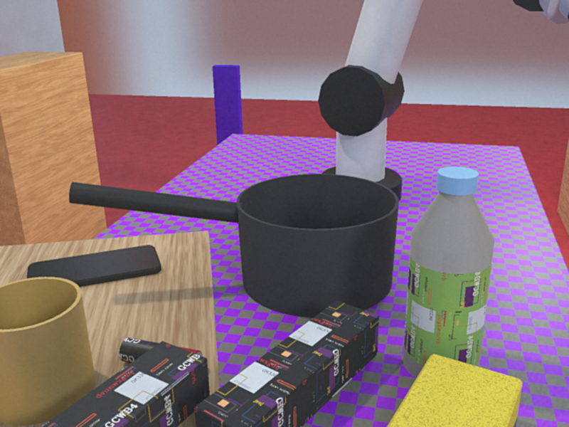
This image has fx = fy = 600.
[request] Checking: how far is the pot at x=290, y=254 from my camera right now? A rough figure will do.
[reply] The depth is 57 centimeters.
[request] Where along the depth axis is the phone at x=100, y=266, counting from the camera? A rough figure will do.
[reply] Maybe 69 centimeters.
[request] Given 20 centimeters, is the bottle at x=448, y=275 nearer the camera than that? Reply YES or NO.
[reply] NO
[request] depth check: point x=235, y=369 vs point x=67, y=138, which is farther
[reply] Point x=67, y=138 is more distant.
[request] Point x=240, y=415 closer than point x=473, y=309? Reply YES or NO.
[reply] YES
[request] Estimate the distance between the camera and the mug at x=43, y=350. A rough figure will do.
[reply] It's about 44 centimeters away.
